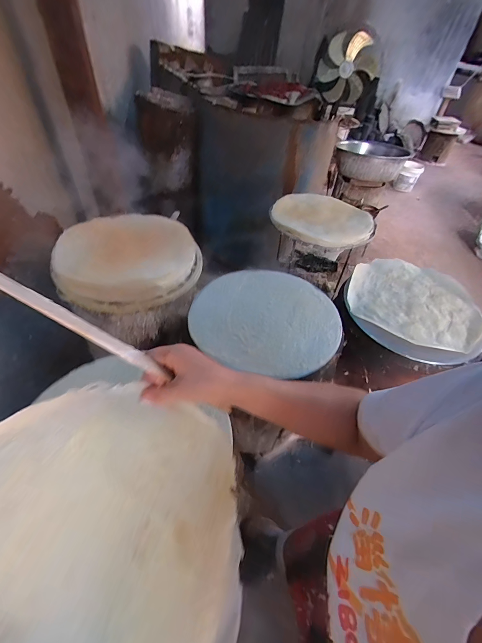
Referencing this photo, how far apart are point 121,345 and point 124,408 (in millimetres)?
80

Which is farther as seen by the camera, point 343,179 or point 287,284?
point 343,179

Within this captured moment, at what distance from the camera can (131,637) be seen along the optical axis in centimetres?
30.1

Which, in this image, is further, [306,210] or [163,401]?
[306,210]

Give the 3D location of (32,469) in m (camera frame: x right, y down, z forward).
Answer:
(-0.204, 0.144, 0.286)

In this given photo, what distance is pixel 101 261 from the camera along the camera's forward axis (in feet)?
2.62

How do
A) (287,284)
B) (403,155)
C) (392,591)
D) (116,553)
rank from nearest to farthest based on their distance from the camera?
(392,591) → (116,553) → (287,284) → (403,155)

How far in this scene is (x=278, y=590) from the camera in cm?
106.6

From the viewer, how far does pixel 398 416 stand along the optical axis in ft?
0.95

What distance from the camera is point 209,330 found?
2.264 ft

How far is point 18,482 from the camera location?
27.8cm

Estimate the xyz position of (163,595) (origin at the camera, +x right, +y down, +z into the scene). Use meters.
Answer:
(-0.089, 0.312, 0.335)

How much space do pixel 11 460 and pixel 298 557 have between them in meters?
0.62

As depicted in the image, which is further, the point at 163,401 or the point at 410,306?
the point at 410,306

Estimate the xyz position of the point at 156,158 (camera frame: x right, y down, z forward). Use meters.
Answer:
(-0.543, -1.044, 1.878)

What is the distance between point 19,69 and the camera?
40.43 inches

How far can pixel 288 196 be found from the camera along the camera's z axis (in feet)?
3.93

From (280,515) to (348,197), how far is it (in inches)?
86.78

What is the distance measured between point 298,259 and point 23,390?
1.11m

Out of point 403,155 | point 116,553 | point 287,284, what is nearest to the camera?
point 116,553

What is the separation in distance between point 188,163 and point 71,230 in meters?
1.33

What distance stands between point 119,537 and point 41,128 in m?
1.44

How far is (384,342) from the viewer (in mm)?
746
